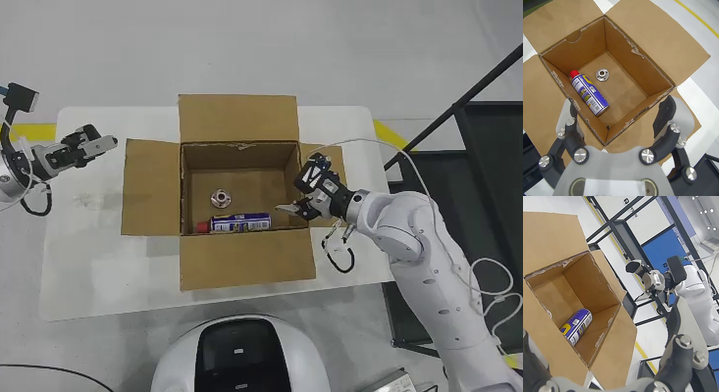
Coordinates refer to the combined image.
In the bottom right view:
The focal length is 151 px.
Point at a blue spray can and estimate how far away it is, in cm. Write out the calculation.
Pixel: (576, 326)
Edge pixels: (569, 318), (584, 332)
Size in pixels = sqrt((584 - 569)**2 + (332 - 318)**2) = 21 px
Physical size ~ 6.4 cm
Distance from the camera = focal length * physical size / size in pixels = 151 * 6.4 / 21 = 46.0 cm
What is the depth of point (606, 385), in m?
0.326
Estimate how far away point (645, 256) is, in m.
1.289
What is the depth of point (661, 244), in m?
2.897
